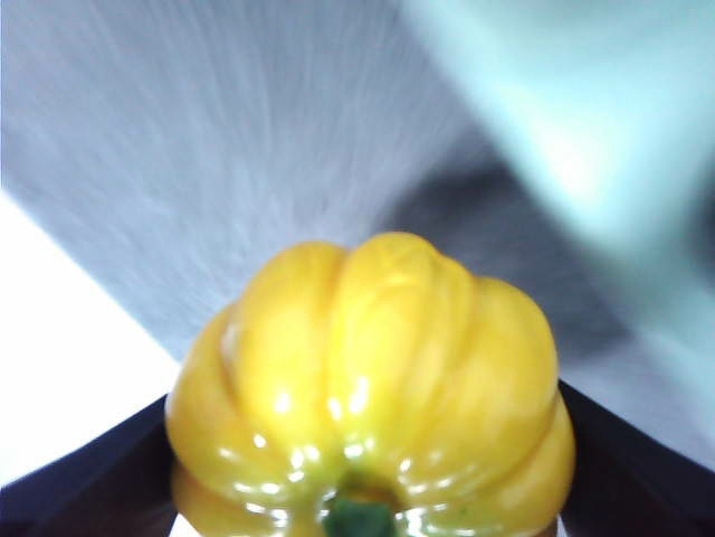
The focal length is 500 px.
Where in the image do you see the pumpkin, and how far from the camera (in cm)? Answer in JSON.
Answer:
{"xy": [369, 379], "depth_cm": 7.3}

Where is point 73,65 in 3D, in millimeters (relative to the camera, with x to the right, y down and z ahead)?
(-93, -64, 160)

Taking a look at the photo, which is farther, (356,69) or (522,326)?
(356,69)

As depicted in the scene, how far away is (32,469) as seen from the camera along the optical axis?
0.23 meters

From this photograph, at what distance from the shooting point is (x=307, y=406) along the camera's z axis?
7.4 centimetres

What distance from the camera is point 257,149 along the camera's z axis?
161 mm

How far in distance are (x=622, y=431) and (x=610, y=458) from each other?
0.01 meters

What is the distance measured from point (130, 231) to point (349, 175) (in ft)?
0.27

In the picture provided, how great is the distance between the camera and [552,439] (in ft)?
0.27

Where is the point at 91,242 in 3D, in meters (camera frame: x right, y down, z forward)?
(-0.099, -0.009, 0.183)

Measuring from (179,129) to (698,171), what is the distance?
0.15 meters

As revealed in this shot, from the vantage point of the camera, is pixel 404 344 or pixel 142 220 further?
pixel 142 220

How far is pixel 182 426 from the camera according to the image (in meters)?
0.08

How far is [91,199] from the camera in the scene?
0.579ft

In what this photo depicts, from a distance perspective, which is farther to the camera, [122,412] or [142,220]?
[122,412]

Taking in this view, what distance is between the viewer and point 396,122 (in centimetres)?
15.1

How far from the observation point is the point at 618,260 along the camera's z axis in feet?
0.51

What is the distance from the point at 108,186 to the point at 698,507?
0.592 feet
